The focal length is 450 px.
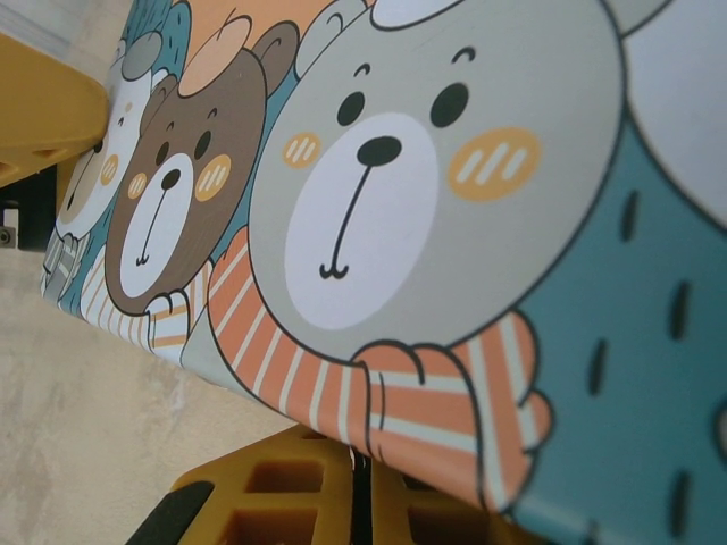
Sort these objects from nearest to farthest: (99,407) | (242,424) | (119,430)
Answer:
(242,424), (119,430), (99,407)

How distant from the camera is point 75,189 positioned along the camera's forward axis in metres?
0.108

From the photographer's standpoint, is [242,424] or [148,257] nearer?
[148,257]

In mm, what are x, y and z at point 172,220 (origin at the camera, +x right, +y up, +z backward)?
(-30, 8, -68)

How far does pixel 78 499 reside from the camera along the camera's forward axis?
22.5 centimetres

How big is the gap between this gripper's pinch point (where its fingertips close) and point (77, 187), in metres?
0.092

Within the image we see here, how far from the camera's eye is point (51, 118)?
0.328 ft

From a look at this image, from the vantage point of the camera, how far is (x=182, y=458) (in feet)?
0.577

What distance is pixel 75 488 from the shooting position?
231 millimetres

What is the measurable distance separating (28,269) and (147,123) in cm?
42.1

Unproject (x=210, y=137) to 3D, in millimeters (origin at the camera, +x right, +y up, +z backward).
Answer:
(-24, 20, -68)

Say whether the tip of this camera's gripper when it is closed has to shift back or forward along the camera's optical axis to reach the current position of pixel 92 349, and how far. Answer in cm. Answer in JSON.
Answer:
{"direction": "forward", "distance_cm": 17.0}

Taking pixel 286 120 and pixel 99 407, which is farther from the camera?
pixel 99 407

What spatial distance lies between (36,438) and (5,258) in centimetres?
30.6

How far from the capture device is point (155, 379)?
0.206 metres

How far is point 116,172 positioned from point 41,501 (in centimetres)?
26.0

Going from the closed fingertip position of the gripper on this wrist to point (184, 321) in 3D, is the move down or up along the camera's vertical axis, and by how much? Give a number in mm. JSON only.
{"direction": "up", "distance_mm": 29}

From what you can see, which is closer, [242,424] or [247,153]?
[247,153]

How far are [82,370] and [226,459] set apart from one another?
0.246 metres

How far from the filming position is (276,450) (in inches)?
2.88

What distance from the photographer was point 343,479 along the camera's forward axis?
6.4cm

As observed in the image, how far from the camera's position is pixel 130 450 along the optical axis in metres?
0.204

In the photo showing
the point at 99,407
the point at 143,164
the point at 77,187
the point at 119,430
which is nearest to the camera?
the point at 143,164

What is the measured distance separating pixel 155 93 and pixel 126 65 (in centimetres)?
2.8

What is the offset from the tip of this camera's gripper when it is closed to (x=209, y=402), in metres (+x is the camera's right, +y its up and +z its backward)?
(-0.062, -0.016, -0.080)

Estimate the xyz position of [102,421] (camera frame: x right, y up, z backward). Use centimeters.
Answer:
(-13.8, -7.9, -23.1)
